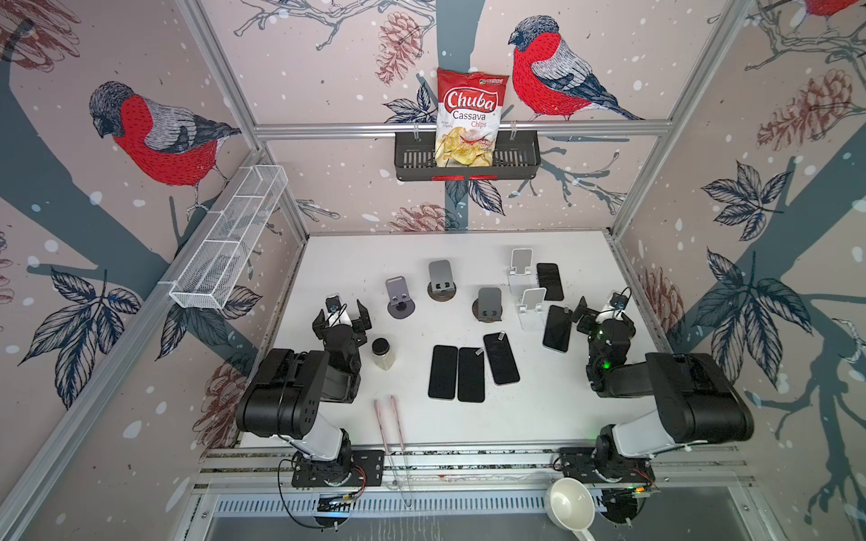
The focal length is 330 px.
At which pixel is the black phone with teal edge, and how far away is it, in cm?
(554, 339), 95.0 cm
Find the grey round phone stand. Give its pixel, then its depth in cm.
(401, 306), 102.4 cm
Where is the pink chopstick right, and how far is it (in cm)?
(405, 469), 77.1 cm
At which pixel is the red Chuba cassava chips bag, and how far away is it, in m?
(466, 134), 0.874 m
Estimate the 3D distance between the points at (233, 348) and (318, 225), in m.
0.527
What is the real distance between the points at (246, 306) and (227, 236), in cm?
24.2
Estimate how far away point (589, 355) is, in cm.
76.5
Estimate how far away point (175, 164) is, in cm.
70.9
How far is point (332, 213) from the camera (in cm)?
121.6
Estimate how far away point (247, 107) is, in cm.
89.6
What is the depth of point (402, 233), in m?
1.285
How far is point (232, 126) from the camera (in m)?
0.888
